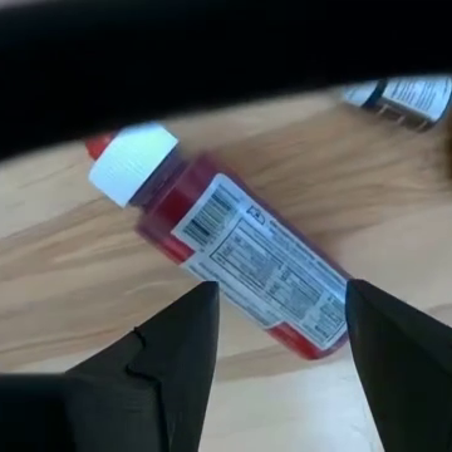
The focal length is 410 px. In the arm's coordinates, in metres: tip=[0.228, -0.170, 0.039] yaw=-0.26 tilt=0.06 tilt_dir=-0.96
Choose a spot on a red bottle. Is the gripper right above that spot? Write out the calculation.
Red bottle: pixel (214, 227)
Where the gripper would land: (277, 264)
Gap right in the image: about -0.019 m
Gap up in the image: about 0.013 m
Image right, in the arm's axes = (cos(yaw), sin(yaw)) = (cos(-0.26), sin(-0.26)) = (0.966, -0.257)
Image up, in the arm's axes = (-sin(yaw), cos(yaw)) = (0.257, 0.966)
Move = gap right * image right + gap up * image up = -0.019 * (0.966, -0.257) + 0.013 * (0.257, 0.966) = (-0.015, 0.017) m
New position = tip + move = (0.228, -0.170) + (-0.015, 0.017) = (0.213, -0.153) m
Distance to move = sqrt((-0.015)^2 + 0.017^2) = 0.023 m
Lined up (within 0.02 m)? 0.023 >= 0.02, so no
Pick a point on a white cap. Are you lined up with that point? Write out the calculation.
White cap: pixel (143, 143)
Where the gripper would land: (277, 264)
Gap right in the image: about -0.040 m
Gap up in the image: about 0.037 m
Image right, in the arm's axes = (cos(yaw), sin(yaw)) = (cos(-0.26), sin(-0.26)) = (0.966, -0.257)
Image up, in the arm's axes = (-sin(yaw), cos(yaw)) = (0.257, 0.966)
Move = gap right * image right + gap up * image up = -0.040 * (0.966, -0.257) + 0.037 * (0.257, 0.966) = (-0.029, 0.046) m
New position = tip + move = (0.228, -0.170) + (-0.029, 0.046) = (0.199, -0.124) m
Distance to move = sqrt((-0.029)^2 + 0.046^2) = 0.054 m
Lined up (within 0.02 m)? 0.054 >= 0.02, so no
